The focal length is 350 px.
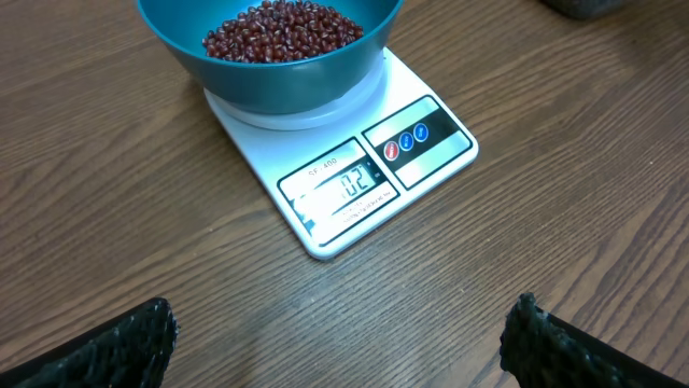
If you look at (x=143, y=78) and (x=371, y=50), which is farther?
(x=143, y=78)

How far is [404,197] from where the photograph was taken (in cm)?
24.3

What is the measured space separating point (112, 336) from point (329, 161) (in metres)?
0.188

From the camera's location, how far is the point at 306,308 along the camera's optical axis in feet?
0.730

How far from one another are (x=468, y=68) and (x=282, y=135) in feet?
0.613

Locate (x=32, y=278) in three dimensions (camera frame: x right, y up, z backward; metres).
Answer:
(-0.207, -0.055, -0.228)

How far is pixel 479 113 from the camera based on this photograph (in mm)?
297

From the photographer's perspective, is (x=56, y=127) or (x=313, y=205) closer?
(x=313, y=205)

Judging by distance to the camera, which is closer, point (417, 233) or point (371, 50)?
point (371, 50)

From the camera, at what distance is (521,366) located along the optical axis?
0.301ft

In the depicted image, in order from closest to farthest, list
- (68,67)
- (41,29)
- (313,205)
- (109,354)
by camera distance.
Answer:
(109,354)
(313,205)
(68,67)
(41,29)

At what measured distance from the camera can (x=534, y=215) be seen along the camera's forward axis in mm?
255

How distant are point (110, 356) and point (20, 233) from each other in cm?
24.8

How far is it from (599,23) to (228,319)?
1.440 feet

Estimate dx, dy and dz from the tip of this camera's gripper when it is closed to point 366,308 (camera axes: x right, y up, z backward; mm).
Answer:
(14, -39, -128)

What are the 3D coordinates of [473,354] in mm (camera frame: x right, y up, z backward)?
(78, -97, -212)

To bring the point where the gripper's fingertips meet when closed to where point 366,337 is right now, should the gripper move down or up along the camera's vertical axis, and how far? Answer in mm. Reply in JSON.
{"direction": "down", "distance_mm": 54}

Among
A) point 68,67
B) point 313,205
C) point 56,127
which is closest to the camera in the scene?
point 313,205

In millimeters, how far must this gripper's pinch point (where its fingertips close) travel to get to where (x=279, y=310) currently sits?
139

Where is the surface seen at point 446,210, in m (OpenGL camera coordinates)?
(0.073, -0.011, -0.255)

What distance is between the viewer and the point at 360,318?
22.1cm

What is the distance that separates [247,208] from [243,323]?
0.261 ft

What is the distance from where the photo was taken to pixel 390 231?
24.8 cm

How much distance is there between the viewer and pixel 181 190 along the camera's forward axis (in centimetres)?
25.9

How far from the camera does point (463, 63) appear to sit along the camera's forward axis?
324 mm

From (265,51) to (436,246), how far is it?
0.186 metres

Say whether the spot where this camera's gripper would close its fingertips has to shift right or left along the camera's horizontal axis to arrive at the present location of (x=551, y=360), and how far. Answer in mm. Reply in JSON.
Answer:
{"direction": "right", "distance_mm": 48}
